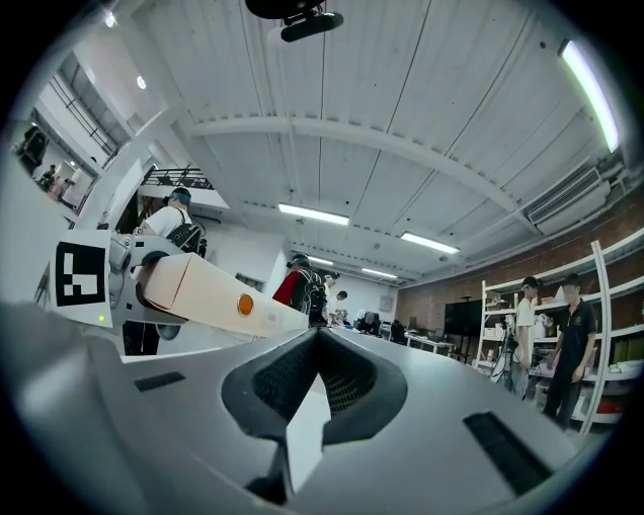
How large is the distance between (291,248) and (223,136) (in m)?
3.867

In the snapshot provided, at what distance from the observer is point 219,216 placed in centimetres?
420.4

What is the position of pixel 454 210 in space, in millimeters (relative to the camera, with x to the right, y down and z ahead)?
(2123, -741, 1950)

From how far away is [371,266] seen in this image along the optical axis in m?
4.818

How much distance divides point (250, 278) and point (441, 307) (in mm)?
5439

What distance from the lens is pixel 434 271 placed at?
4.217 meters

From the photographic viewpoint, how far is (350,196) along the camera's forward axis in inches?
95.27

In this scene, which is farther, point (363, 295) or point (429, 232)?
point (363, 295)

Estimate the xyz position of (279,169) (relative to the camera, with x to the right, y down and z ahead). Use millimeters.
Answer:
(-662, -1387, 2166)

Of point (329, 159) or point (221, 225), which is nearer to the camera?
point (329, 159)

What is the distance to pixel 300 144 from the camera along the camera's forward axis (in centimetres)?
168.7

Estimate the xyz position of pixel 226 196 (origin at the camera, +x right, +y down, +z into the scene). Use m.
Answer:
(-2.045, -1.294, 2.829)

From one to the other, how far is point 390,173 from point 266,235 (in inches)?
146.05

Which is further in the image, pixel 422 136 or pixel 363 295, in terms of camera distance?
pixel 363 295

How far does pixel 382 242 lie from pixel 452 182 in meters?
2.087

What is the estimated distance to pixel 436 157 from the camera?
49.68 inches

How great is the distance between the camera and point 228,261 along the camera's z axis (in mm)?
4013

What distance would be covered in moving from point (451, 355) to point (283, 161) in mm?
5136

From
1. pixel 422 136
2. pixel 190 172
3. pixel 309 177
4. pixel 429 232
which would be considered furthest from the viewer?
pixel 190 172

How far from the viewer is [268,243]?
436.1 centimetres

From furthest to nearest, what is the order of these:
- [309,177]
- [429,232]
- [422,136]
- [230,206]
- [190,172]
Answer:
[190,172]
[230,206]
[429,232]
[309,177]
[422,136]

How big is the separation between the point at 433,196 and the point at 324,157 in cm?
167.0

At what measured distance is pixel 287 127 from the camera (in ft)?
4.328
